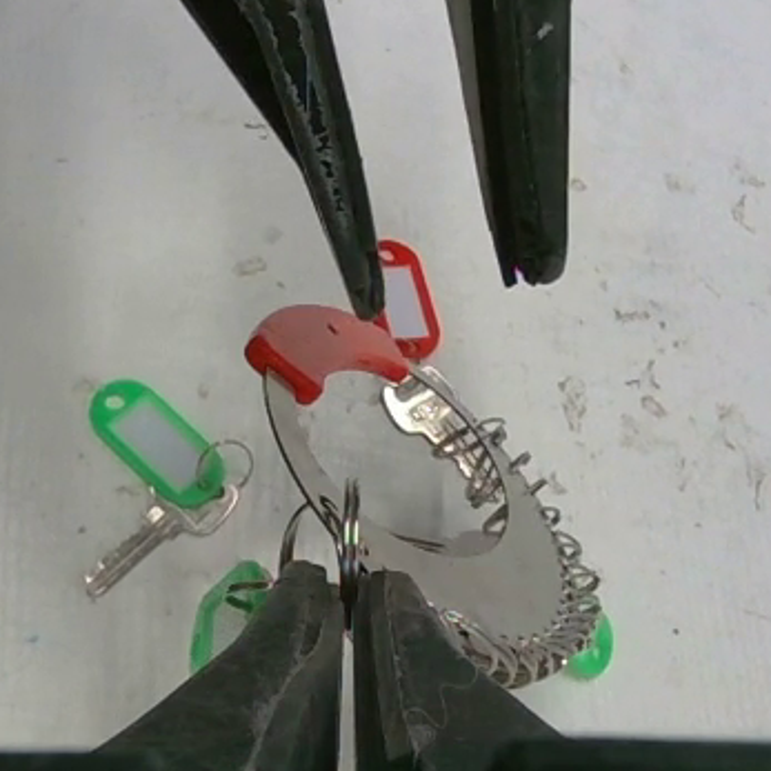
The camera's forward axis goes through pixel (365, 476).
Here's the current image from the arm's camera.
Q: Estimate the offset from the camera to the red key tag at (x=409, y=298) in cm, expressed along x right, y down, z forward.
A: (1.5, -6.3, 34.3)
